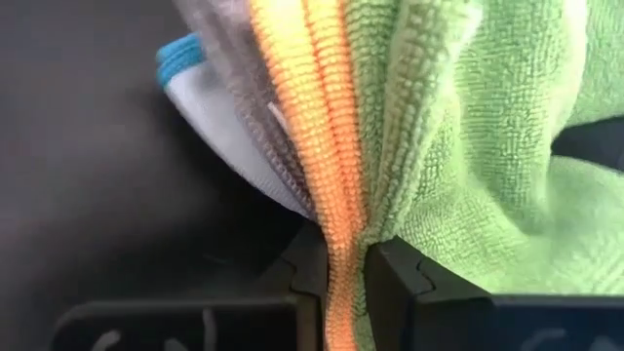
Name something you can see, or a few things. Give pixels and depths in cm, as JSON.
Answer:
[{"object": "yellow-orange towel", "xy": [339, 278], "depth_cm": 9.2}, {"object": "lime green towel", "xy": [383, 232], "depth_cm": 8.9}]

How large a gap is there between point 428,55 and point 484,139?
3.07 inches

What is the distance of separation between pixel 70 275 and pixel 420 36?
5.15 inches

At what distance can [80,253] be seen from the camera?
108mm

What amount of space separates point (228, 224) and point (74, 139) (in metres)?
0.063

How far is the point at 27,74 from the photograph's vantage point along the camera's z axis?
103 millimetres

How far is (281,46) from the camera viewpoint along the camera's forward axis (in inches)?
3.18

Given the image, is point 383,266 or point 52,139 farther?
point 52,139

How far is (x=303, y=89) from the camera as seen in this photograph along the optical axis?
0.083m

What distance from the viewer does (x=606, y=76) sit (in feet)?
0.464

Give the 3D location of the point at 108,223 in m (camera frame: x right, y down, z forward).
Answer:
(-0.074, 0.016, 0.112)

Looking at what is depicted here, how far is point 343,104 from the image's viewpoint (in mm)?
87

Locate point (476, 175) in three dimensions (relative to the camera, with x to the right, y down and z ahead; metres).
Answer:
(0.074, -0.001, 0.143)

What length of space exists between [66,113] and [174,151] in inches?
1.43

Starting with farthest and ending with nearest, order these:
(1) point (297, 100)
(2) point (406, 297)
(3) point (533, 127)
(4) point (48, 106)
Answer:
(3) point (533, 127) > (4) point (48, 106) > (1) point (297, 100) > (2) point (406, 297)

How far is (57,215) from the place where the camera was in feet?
0.345

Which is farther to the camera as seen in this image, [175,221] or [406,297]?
[175,221]

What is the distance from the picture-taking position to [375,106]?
0.285ft
